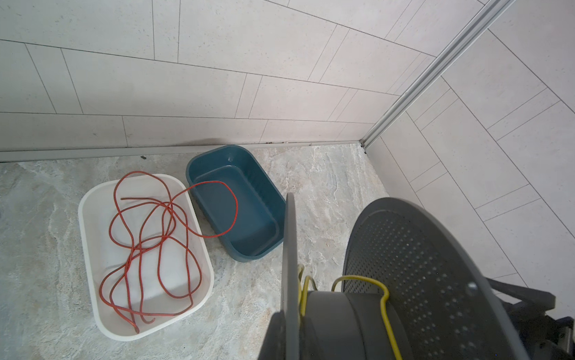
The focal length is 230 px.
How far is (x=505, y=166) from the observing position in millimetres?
611

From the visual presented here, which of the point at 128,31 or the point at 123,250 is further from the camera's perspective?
the point at 123,250

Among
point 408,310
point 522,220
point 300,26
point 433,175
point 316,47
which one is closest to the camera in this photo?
point 408,310

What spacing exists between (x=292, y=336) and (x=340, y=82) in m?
0.648

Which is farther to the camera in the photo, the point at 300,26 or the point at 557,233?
the point at 557,233

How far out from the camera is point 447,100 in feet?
2.312

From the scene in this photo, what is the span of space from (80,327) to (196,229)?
8.14 inches

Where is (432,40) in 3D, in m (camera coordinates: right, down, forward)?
(0.384, -0.341, 0.632)

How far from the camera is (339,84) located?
640mm

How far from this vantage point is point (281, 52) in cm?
49.4

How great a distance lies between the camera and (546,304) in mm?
263

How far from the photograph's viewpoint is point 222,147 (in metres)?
0.532

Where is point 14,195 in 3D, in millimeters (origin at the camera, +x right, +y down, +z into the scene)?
(-463, 24, 386)

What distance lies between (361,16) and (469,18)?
33.9 cm

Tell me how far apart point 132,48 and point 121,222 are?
0.279m

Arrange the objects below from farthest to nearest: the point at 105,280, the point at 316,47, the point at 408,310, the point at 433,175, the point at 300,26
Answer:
1. the point at 433,175
2. the point at 316,47
3. the point at 300,26
4. the point at 105,280
5. the point at 408,310

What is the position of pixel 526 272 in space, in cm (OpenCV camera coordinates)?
(61.4, 22.3, 59.1)

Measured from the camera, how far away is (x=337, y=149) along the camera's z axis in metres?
0.819

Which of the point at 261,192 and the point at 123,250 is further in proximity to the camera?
the point at 261,192

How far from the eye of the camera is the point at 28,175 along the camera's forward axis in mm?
409

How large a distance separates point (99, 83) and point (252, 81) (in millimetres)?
279

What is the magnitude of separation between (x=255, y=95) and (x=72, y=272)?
0.467m

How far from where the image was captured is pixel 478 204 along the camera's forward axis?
663 mm
